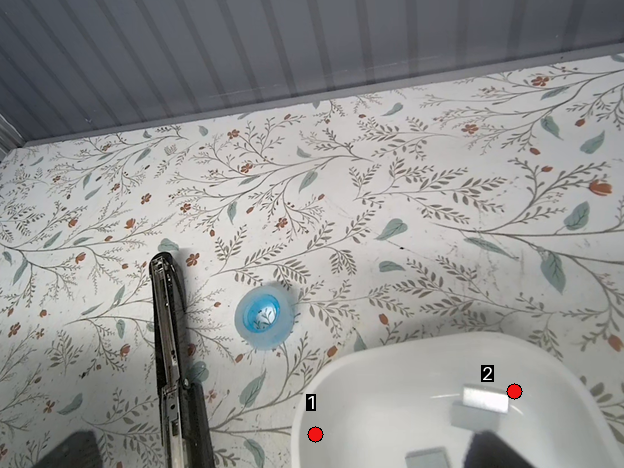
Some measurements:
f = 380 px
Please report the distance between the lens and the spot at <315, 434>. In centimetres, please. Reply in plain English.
23.9 centimetres or so.
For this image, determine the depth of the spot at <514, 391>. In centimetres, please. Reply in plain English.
It's 25.9 centimetres away.
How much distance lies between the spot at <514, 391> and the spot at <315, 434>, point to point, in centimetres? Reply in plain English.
That's roughly 13.5 centimetres.
